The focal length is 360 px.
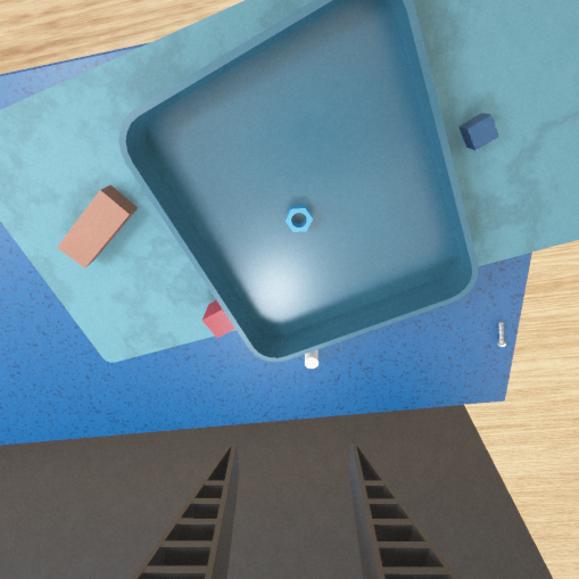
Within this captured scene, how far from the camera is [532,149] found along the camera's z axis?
1.181 ft

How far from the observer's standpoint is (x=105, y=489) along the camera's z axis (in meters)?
0.704

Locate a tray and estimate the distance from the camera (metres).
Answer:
[323, 151], 0.364 metres

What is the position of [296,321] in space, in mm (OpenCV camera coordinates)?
(9, 42, 465)

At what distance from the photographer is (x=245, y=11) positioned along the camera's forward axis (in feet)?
1.027

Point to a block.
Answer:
(217, 320)

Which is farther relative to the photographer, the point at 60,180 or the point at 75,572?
the point at 75,572

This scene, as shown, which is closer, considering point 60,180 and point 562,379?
point 60,180

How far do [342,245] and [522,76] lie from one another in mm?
224

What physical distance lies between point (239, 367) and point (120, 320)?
174mm

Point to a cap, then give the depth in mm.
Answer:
[312,360], 472 mm

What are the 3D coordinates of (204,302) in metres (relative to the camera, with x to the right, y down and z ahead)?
(-0.109, 0.016, 0.459)

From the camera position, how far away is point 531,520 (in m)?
2.028

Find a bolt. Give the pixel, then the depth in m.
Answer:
(501,340), 0.470 m

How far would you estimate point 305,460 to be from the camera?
2.267 feet

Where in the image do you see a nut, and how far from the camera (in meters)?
(297, 225), 0.394 meters

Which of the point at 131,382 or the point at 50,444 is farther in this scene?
the point at 50,444

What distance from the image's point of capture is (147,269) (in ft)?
1.437

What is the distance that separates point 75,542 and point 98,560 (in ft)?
0.217

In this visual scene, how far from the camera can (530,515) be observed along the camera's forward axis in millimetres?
2007

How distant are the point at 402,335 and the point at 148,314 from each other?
337mm

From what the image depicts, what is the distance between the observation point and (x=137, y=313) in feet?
1.543
